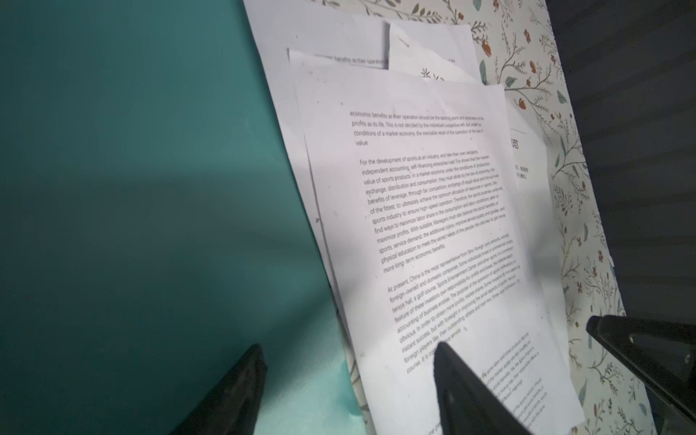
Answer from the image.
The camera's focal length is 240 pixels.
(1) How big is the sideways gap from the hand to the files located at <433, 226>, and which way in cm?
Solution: Right: 6.1cm.
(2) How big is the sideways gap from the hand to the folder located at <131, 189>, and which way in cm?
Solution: Left: 7.9cm.
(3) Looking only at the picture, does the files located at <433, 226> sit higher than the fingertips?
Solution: Yes.
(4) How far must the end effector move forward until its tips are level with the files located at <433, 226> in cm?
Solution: 8.8cm.
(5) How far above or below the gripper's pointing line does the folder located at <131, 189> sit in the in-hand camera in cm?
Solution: Up: 5.6cm.
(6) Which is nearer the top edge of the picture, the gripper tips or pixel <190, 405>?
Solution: The gripper tips.
